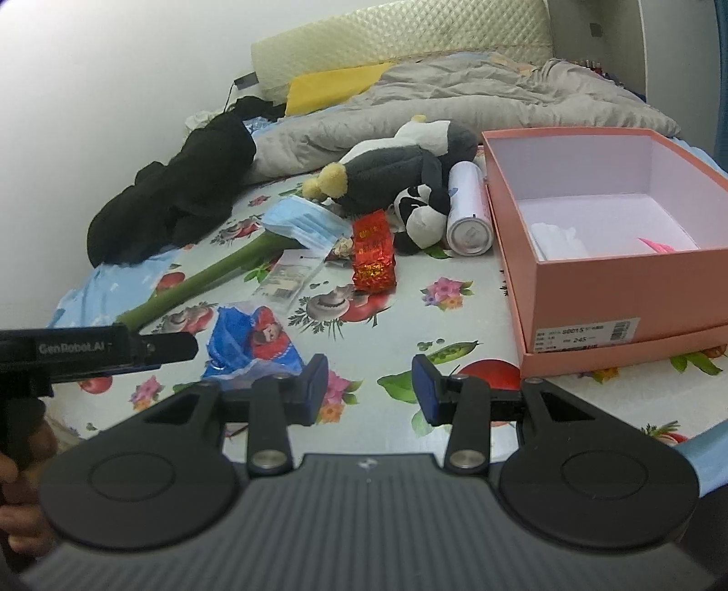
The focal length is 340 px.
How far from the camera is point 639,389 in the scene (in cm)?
21.1

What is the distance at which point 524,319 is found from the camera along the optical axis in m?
0.254

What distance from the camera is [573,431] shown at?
0.189 feet

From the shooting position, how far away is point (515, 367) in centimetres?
27.5

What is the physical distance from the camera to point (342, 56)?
1681mm

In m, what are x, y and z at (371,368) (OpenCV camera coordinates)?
(0.002, 0.084, 0.315)

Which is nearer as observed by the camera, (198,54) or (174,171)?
(174,171)

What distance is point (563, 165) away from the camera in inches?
17.47

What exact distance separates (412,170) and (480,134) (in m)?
0.310

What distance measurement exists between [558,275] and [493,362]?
0.120m

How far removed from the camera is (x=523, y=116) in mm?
647

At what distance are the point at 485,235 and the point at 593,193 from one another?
9.83 inches

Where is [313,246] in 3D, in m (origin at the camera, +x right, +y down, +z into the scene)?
(-0.083, -0.052, 0.494)

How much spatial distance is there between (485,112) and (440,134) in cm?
24.2

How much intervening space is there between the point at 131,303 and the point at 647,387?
0.782m

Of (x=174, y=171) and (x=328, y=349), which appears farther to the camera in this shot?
(x=174, y=171)

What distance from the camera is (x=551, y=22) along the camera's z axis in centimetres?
133.8

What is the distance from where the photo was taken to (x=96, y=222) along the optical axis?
2.412 ft

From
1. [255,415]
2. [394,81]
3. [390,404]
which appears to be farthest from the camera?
[394,81]

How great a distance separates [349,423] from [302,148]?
710 mm

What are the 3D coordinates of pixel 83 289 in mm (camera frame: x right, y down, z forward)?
(-758, 22, 658)

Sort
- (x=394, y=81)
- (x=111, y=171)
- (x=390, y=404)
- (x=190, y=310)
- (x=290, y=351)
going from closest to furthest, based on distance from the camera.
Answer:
1. (x=390, y=404)
2. (x=290, y=351)
3. (x=190, y=310)
4. (x=394, y=81)
5. (x=111, y=171)

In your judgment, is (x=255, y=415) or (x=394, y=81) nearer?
(x=255, y=415)
